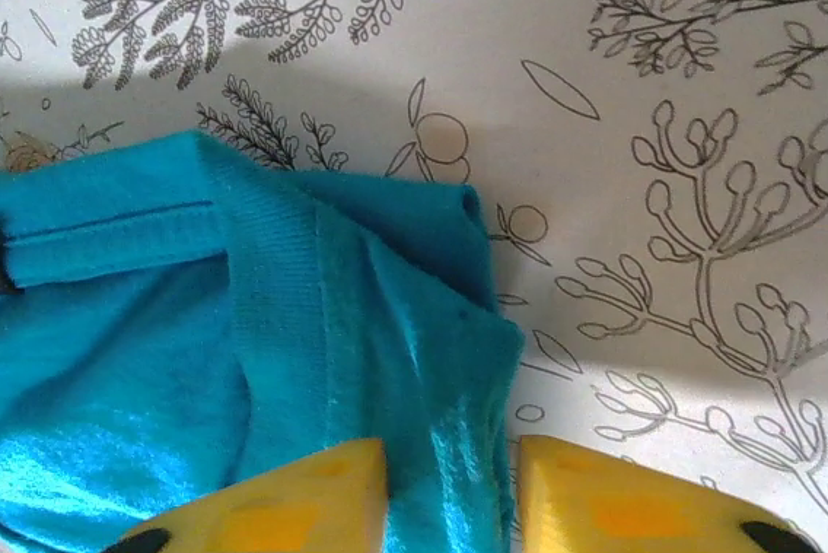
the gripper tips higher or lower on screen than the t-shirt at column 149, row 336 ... lower
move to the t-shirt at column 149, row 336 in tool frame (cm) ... left by 6.2, up by 0.5, forward by 3.0
